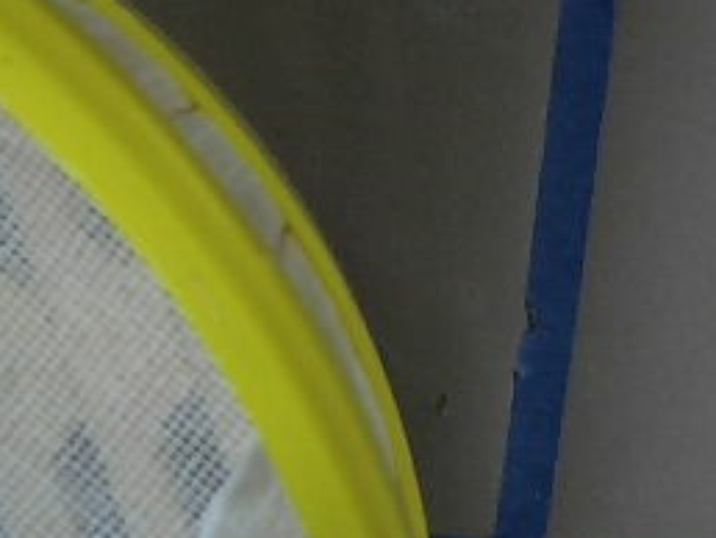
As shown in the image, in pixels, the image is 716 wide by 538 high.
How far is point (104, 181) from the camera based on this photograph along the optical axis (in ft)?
0.366

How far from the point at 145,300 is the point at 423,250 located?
0.290 ft

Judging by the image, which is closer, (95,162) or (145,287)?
(95,162)

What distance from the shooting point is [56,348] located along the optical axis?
0.158 meters

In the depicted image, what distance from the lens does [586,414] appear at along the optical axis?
0.803 feet

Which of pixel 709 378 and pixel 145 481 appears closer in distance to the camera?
pixel 145 481

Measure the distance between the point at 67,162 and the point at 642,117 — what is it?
0.142 meters

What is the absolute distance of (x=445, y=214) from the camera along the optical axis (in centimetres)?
23.3

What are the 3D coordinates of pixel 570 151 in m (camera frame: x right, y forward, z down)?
(0.038, 0.231, -0.021)

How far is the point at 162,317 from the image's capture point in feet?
0.508

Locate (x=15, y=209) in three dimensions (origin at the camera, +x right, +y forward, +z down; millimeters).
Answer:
(-41, 151, -7)

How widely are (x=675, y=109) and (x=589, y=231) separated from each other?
26 mm

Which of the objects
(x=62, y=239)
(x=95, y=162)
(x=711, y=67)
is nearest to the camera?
(x=95, y=162)

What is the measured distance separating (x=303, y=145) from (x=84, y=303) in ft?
0.263

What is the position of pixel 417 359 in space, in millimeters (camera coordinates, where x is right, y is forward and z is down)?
(11, 240, 17)

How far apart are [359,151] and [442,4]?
29mm

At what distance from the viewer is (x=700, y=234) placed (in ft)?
0.777

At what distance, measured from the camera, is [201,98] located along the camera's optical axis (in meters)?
0.129

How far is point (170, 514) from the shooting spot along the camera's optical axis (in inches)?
6.43

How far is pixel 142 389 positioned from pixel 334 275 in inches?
1.13

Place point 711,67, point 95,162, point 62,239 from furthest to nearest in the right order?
point 711,67 → point 62,239 → point 95,162

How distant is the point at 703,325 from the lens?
0.792 ft

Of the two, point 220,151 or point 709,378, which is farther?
point 709,378
